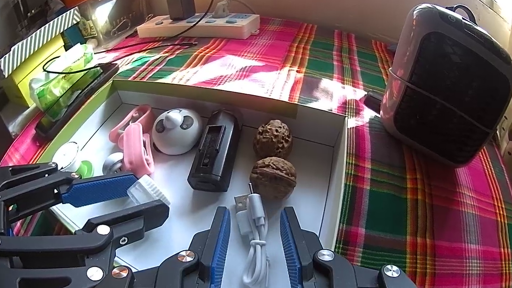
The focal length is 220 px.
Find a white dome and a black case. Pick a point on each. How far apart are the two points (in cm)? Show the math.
White dome: pixel (177, 130), depth ≈ 16.9 cm
Black case: pixel (215, 153), depth ≈ 14.9 cm
Difference across the image ≈ 3.9 cm
Depth difference = 16.9 - 14.9 = 2.0 cm
Total distance = √(difference across the image² + depth difference²) = √(3.9² + 2.0²) = 4.4 cm
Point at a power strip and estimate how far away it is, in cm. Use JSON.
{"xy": [201, 23], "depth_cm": 32.6}
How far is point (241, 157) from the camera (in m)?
0.17
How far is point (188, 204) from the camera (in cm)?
14.9
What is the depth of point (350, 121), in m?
0.20
